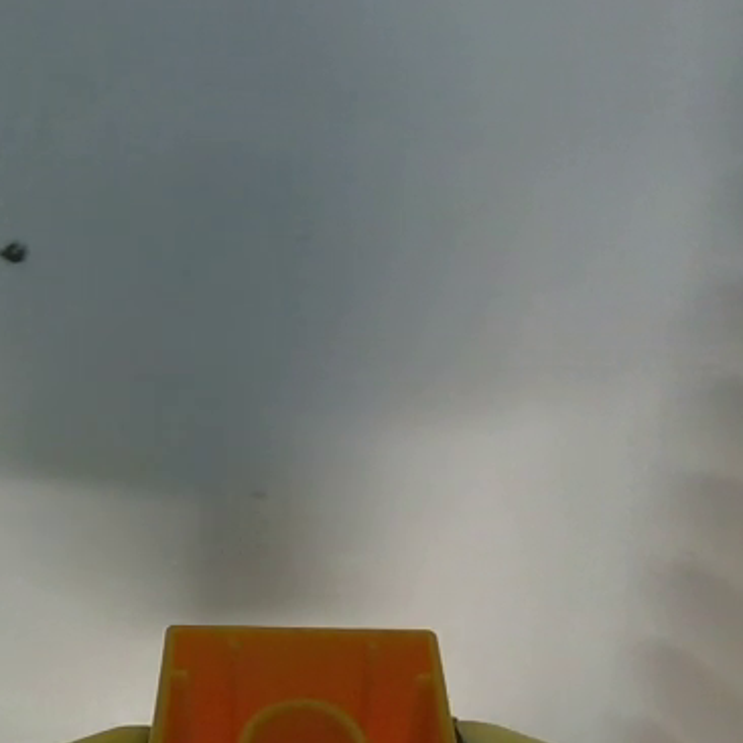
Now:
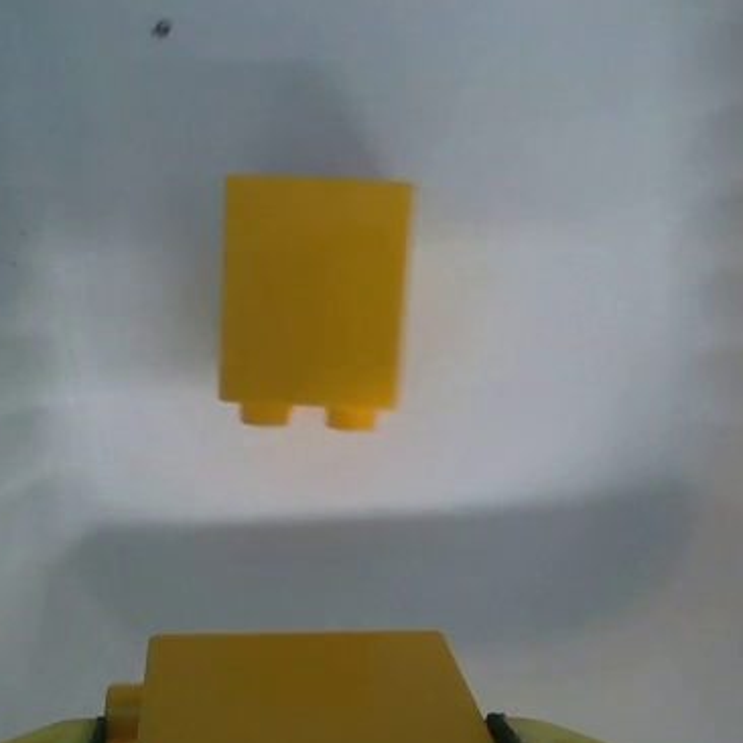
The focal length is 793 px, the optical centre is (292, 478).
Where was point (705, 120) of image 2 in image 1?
[673, 485]
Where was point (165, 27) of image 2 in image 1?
[18, 252]
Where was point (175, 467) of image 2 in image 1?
out of view
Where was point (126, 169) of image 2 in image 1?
out of view
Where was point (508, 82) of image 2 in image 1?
[459, 396]
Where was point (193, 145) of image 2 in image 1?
[42, 412]
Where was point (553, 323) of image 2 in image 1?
[465, 669]
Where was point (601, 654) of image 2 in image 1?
out of view
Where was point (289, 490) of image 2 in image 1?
out of view
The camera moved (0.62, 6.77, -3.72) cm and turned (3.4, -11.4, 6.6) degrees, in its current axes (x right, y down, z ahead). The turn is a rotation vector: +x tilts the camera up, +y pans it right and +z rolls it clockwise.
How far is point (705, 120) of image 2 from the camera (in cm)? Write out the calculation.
Match in image 1: (673, 485)
Lens distortion: small
With the camera's turn undone = (673, 485) rotated by (-3.4, 11.4, -6.6) degrees = (892, 477)
Shift in y = 477 - 120 = 357 px
Pixels from centre = 477 - 478 = -1 px
Depth = (focal length * move down - pixels from centre * move ahead) / shift = (793 * 6.77 - (-1) * (-3.72)) / 357 = (5368.61 - 3.72) / 357 = 5364.89 / 357 = 15.0 cm
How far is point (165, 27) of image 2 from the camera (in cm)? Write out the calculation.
Match in image 1: (18, 252)
Lens distortion: small
With the camera's turn undone = (18, 252) rotated by (-3.4, 11.4, -6.6) degrees = (168, 334)
Shift in y = 334 - 27 = 307 px
Pixels from centre = 334 - 478 = -144 px
Depth = (focal length * move down - pixels from centre * move ahead) / shift = (793 * 6.77 - (-144) * (-3.72)) / 307 = (5368.61 - 535.68) / 307 = 4832.93 / 307 = 15.7 cm
